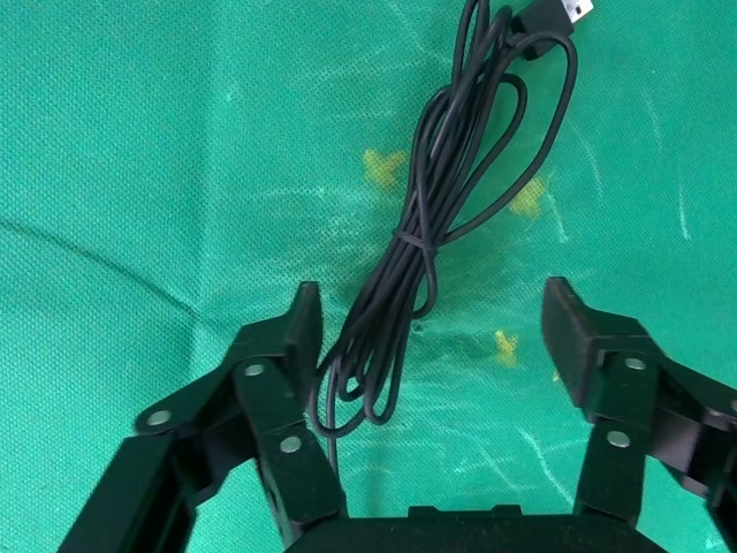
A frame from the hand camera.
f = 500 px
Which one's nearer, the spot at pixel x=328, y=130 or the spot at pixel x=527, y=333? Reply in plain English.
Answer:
The spot at pixel x=328, y=130 is nearer the lens.
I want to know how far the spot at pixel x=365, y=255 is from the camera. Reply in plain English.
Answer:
The camera is 17.0 centimetres from the spot at pixel x=365, y=255.
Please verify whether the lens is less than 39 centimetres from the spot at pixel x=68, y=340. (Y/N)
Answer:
Y
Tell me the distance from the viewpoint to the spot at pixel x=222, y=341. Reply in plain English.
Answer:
About 16.7 centimetres.
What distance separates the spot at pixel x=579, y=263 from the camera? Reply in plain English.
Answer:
18.6 centimetres.
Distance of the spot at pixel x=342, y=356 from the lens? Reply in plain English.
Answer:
Maybe 16.7 centimetres.
